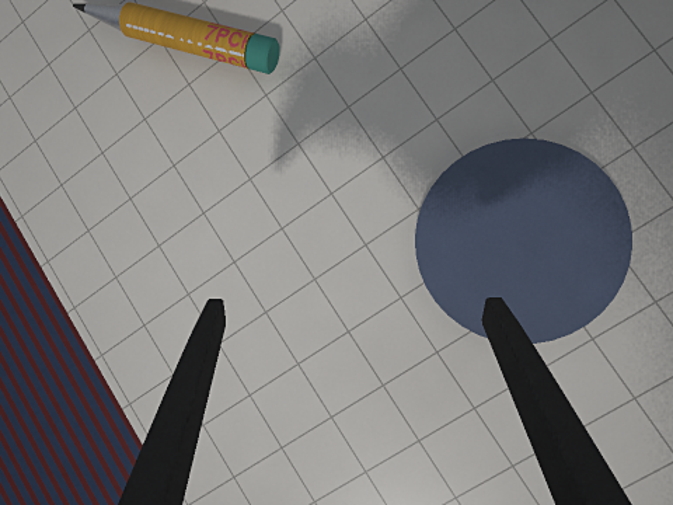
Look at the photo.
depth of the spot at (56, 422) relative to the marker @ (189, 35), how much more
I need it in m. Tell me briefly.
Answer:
Around 0.790 m deeper.
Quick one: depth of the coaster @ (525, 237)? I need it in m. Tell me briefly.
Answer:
The coaster @ (525, 237) sits about 0.219 m away.
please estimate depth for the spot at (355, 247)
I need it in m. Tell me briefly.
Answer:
It's roughly 0.236 m from the lens.
